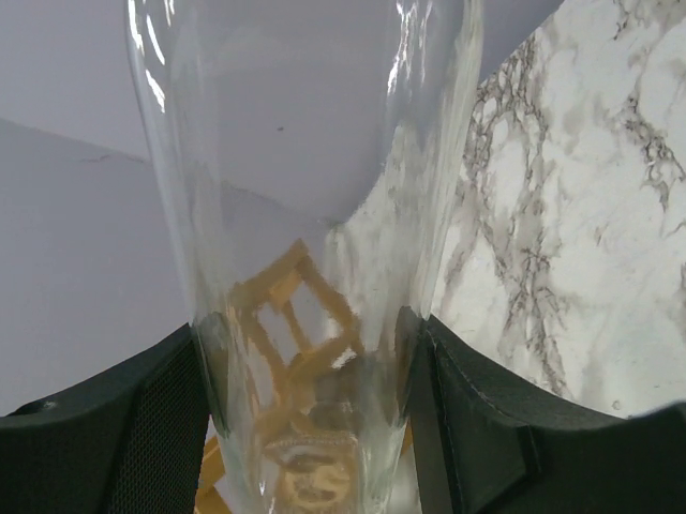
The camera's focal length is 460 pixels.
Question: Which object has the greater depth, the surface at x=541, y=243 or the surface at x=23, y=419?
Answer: surface at x=541, y=243

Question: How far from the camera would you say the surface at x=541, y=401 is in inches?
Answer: 3.1

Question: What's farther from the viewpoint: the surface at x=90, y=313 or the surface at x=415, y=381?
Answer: surface at x=90, y=313

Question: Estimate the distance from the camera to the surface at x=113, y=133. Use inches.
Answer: 27.1

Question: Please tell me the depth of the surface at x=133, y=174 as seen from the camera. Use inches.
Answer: 28.4

